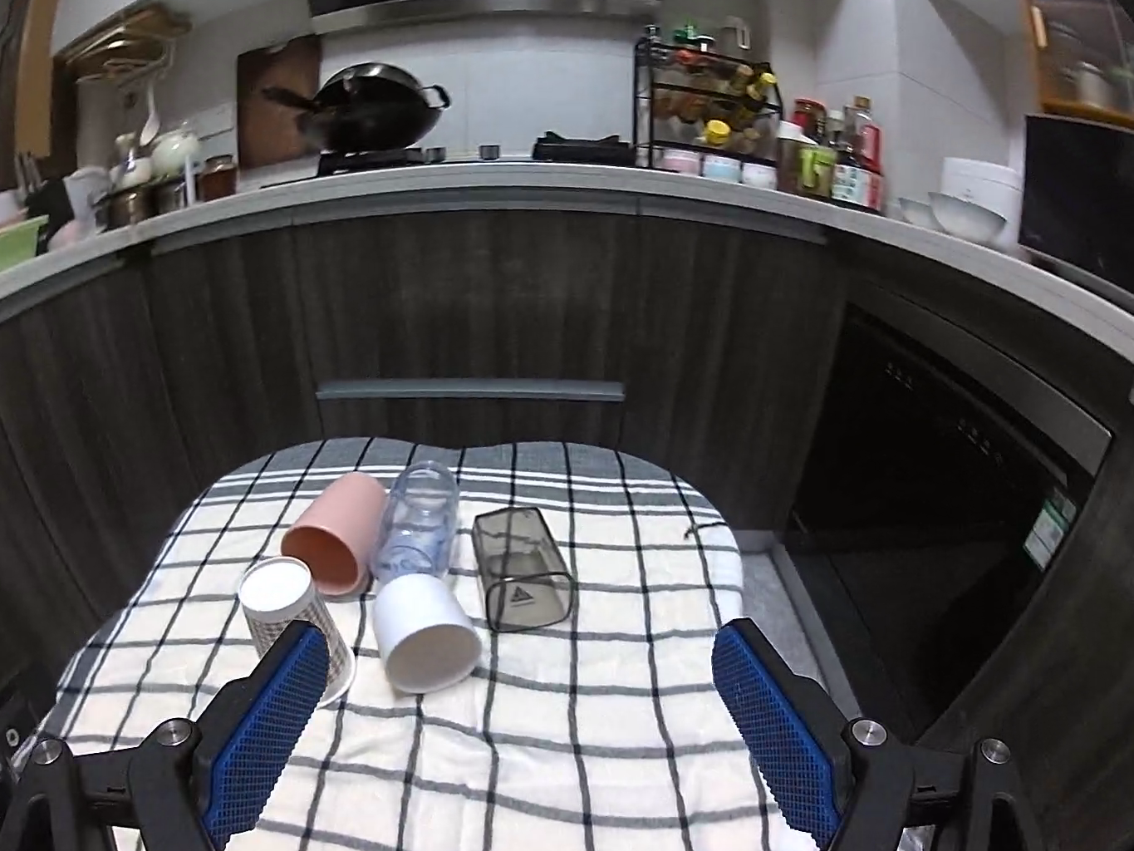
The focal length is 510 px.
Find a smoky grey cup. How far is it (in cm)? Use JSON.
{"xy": [523, 568], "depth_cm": 37.2}
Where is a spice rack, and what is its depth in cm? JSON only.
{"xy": [712, 105], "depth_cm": 92.4}
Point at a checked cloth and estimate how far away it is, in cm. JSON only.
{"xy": [529, 752], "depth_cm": 29.9}
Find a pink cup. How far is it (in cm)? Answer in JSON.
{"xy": [338, 533], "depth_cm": 38.4}
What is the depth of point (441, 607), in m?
0.33
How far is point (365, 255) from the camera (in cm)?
79.5
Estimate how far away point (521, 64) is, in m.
1.01
